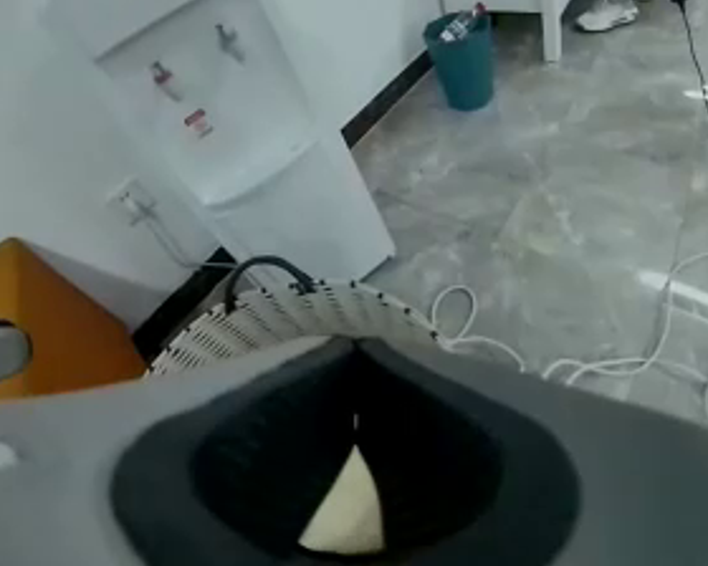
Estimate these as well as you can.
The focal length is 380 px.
What's nearer the camera in this picture, the spot at pixel x=691, y=8 or the spot at pixel x=36, y=271?
(A) the spot at pixel x=691, y=8 (B) the spot at pixel x=36, y=271

(B)

What's nearer the camera in this picture, the spot at pixel x=635, y=216 or the spot at pixel x=395, y=135?
(A) the spot at pixel x=635, y=216 (B) the spot at pixel x=395, y=135

(A)

What's nearer the camera in this picture, the spot at pixel x=436, y=152 or the spot at pixel x=299, y=241?
(A) the spot at pixel x=436, y=152 (B) the spot at pixel x=299, y=241

(B)

